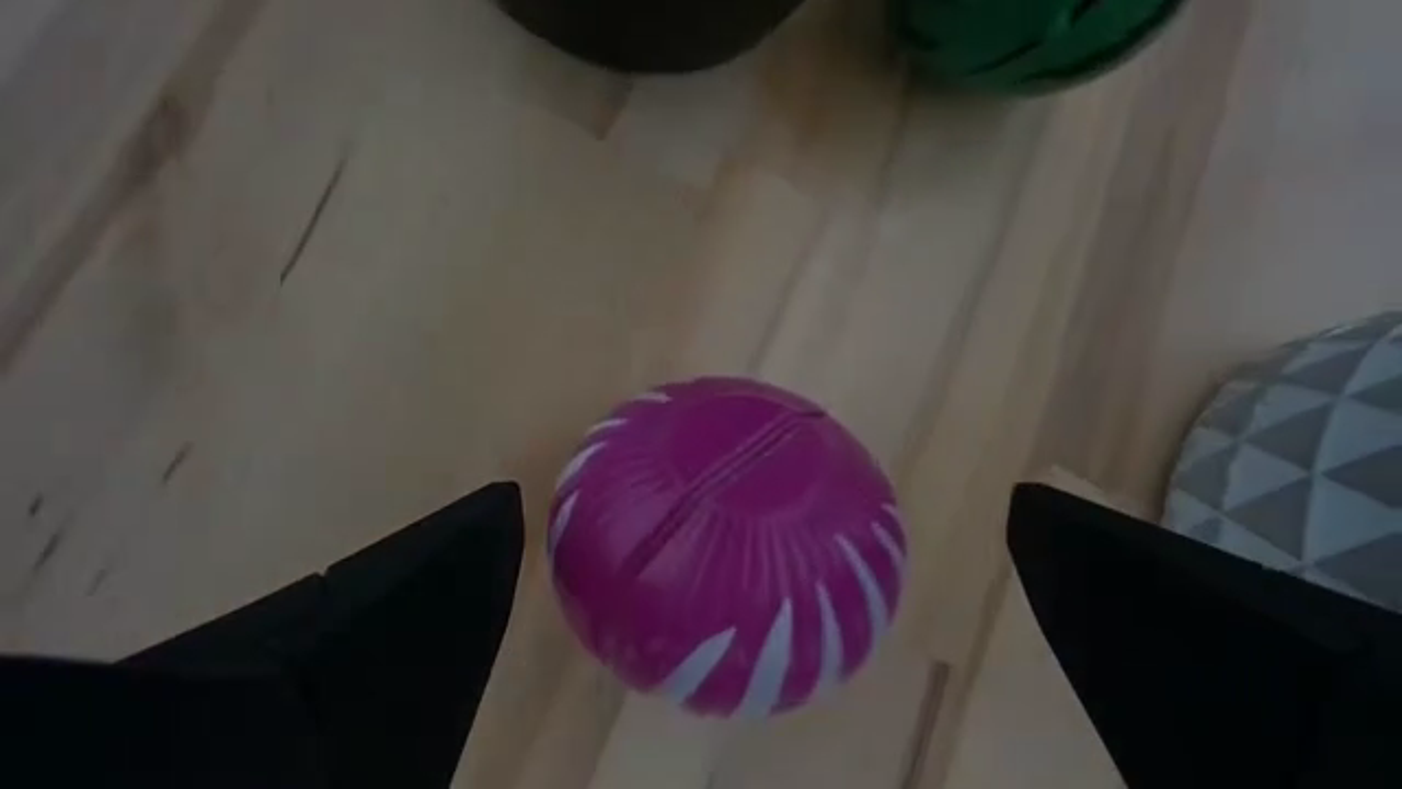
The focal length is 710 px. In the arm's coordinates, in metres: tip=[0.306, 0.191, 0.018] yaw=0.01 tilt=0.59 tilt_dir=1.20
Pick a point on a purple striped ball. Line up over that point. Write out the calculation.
Purple striped ball: pixel (728, 544)
Going straight down, the gripper lands at: (772, 525)
Offset right in the picture ≈ -0.010 m
Offset up in the picture ≈ -0.003 m
Picture right, in the arm's axes = (cos(yaw), sin(yaw)) = (cos(0.01), sin(0.01)) = (1.000, 0.010)
Picture up, in the arm's axes = (-sin(yaw), cos(yaw)) = (-0.010, 1.000)
Move = offset right × picture right + offset up × picture up = -0.010 × (1.000, 0.010) + (-0.003) × (-0.010, 1.000) = (-0.010, -0.003) m
New position = tip + move = (0.306, 0.191) + (-0.010, -0.003) = (0.296, 0.188) m
Distance to move = √((-0.010)² + (-0.003)²) = 0.010 m
Already lined up (within 0.02 m)? 0.010 < 0.02, so yes
